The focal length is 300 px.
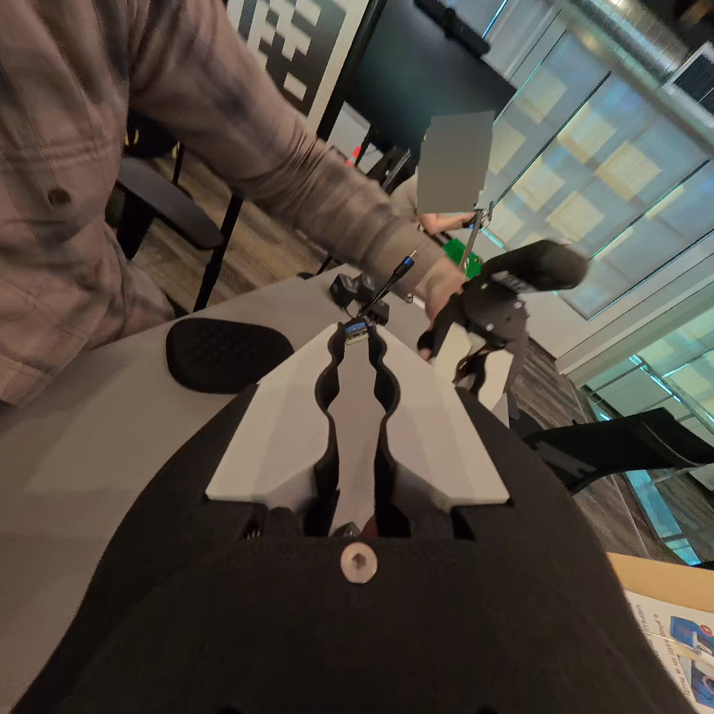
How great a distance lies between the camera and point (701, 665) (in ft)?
0.740

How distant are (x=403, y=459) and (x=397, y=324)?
92.1 cm

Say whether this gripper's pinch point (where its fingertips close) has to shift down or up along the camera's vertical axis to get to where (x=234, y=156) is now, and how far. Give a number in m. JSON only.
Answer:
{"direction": "up", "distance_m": 0.205}

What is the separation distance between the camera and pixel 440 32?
2.722m

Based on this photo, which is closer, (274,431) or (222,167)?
(274,431)

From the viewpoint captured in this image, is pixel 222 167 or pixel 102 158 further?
pixel 222 167

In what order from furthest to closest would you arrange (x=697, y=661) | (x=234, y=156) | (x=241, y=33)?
(x=241, y=33), (x=234, y=156), (x=697, y=661)

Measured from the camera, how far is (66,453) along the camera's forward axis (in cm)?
27.3

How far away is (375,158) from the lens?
399.7 cm

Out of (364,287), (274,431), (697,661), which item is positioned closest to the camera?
(274,431)

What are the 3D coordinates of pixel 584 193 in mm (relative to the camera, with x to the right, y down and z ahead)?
(2997, -2151, 3942)

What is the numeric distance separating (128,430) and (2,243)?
0.617ft

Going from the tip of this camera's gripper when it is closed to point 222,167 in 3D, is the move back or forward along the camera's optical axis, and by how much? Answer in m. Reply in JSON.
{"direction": "forward", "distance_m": 0.189}

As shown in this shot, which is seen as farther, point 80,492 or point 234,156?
point 234,156

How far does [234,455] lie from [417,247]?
0.351 meters

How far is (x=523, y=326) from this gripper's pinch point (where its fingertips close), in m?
0.220

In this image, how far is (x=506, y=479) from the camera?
0.222 ft

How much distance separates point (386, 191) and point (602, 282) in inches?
159.97

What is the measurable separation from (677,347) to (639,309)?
81.1cm

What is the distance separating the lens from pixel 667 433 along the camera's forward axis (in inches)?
36.44

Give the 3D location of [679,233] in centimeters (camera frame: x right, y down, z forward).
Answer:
(412.1, -157.9, 382.6)

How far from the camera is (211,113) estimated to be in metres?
0.294

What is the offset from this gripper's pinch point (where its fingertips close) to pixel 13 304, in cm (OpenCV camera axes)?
(-26.2, -2.5, 7.5)

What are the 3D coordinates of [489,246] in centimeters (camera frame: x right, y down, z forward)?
(197.5, -164.7, 447.5)

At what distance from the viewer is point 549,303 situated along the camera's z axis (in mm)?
4595

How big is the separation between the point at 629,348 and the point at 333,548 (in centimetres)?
566.8

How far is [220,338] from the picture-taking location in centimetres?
43.4
